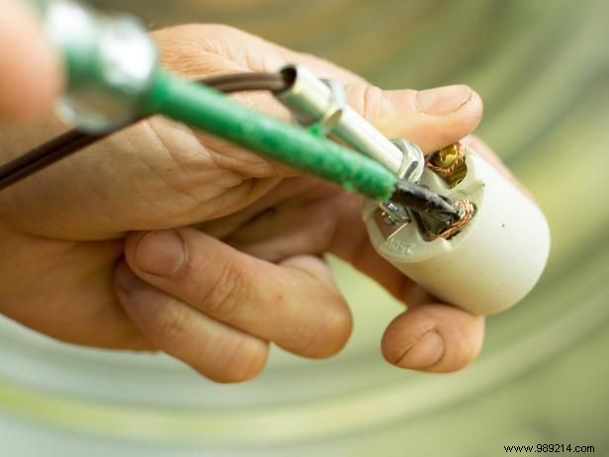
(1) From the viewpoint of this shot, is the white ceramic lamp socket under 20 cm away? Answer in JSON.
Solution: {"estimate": false}
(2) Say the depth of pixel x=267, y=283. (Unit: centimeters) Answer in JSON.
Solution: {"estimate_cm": 43.9}
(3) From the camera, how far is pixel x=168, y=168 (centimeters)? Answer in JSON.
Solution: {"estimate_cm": 38.5}
